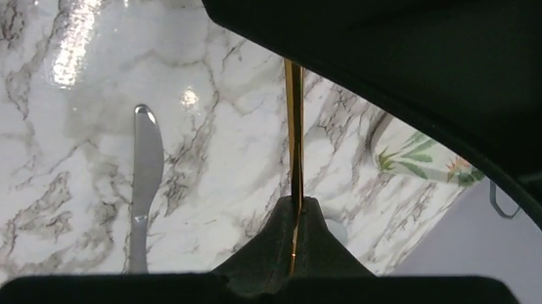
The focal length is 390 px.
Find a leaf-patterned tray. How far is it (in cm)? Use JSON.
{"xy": [403, 150], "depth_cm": 47.8}
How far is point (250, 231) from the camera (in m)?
0.44
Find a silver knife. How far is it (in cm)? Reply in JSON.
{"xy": [149, 143], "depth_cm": 30.0}
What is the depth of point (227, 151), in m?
0.34
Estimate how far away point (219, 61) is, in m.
0.29
